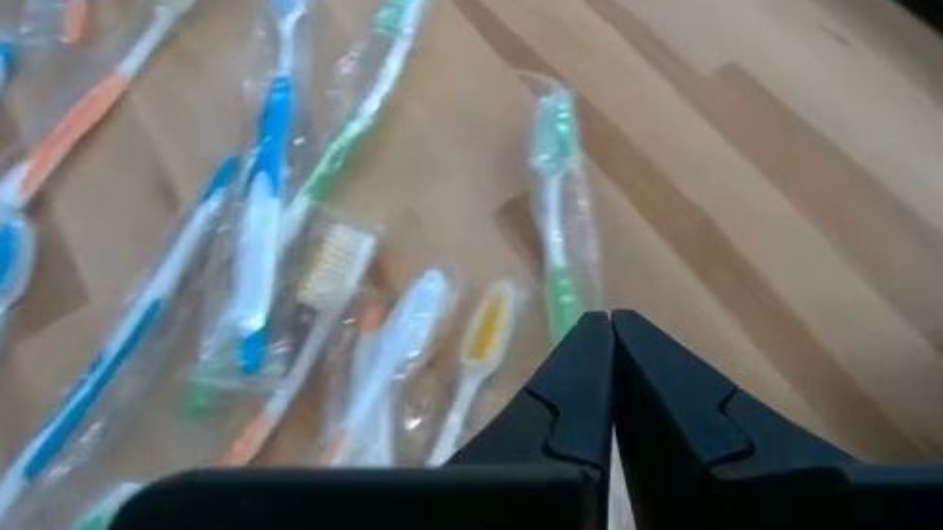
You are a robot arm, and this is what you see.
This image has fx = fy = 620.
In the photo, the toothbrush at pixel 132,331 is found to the left of the gripper.
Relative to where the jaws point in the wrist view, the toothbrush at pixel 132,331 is 50 millimetres down.
